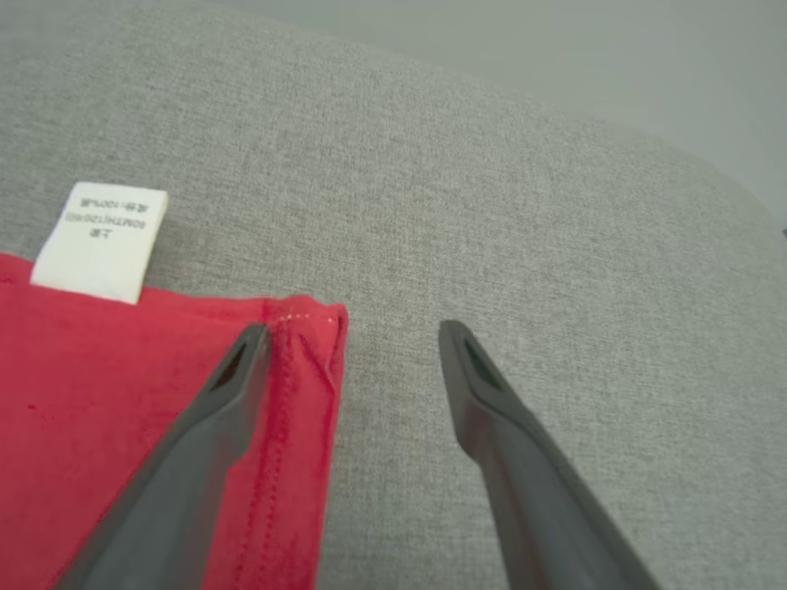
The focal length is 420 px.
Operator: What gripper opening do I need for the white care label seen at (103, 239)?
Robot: 2.6 centimetres
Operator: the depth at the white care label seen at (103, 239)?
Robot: 10.7 centimetres
